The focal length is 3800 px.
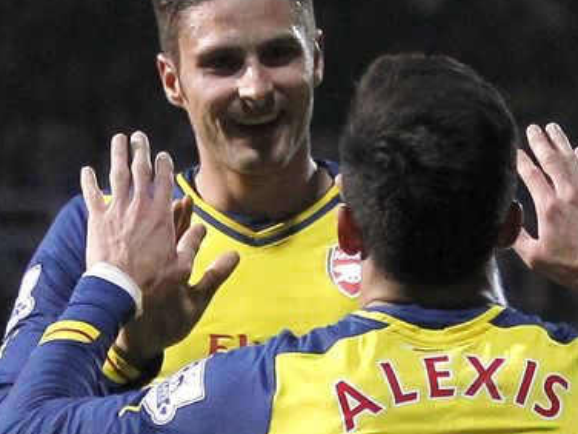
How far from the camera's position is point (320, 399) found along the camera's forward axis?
199 inches

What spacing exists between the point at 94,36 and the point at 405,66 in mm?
30647

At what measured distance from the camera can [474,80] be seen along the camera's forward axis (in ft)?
17.2

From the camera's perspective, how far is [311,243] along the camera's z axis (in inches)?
293

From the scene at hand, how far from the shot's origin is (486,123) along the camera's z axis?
16.8 feet

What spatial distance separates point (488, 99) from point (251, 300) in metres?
2.11

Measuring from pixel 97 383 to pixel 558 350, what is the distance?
2.51 ft

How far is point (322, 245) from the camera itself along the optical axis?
293 inches

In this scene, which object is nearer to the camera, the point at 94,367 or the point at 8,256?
the point at 94,367

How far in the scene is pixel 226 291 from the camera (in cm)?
726

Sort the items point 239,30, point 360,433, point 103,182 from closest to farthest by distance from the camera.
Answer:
point 360,433 → point 239,30 → point 103,182

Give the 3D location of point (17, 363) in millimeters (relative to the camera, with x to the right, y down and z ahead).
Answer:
(-421, 228, 5906)

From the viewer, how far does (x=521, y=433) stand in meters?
5.06

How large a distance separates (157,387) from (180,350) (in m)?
1.83

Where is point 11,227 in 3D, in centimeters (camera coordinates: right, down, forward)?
(-230, 8, 3153)

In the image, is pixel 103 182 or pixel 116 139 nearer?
pixel 116 139

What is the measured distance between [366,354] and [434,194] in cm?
24

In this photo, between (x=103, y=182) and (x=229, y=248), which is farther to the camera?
(x=103, y=182)

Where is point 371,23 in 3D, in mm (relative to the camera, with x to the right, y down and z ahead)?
(739, -1733, 34144)

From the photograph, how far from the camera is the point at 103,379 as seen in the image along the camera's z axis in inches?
243

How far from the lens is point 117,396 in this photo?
532cm

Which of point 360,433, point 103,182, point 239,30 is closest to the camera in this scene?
point 360,433

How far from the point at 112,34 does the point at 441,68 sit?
30.6 metres
